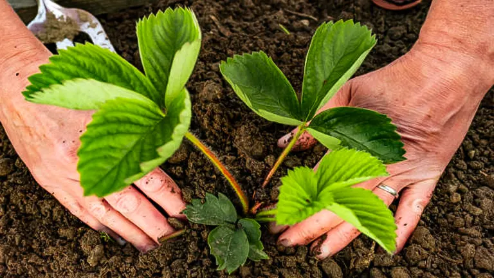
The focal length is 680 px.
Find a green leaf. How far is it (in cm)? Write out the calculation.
Location: (89, 70)
Edge pixels: (31, 75), (150, 82)
Size in the image = sqrt((150 - 31)^2 + (82 - 75)^2) = 119 px
True size ≈ 7.6 cm
Distance from the camera = focal length * true size / size in the image = 680 * 7.6 / 119 = 43.4 cm
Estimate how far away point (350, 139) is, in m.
0.48
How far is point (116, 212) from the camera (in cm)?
56.1
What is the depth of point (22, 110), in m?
0.55
